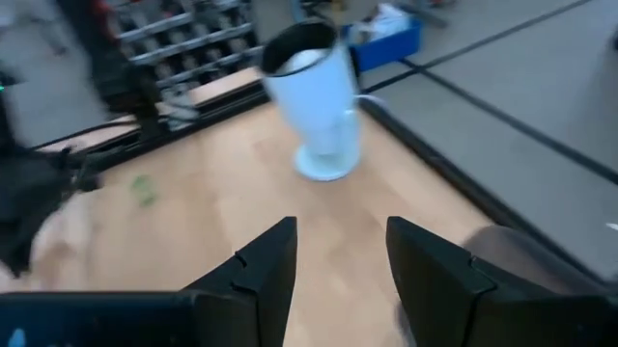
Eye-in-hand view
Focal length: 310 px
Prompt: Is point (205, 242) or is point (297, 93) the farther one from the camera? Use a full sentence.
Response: Ranking point (205, 242) and point (297, 93) by depth, the farther comes out as point (205, 242).

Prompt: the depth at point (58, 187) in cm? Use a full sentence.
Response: From the viewpoint of this photo, point (58, 187) is 30.1 cm away.

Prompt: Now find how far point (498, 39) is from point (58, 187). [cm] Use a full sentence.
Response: From point (58, 187) to point (498, 39) it is 277.5 cm.

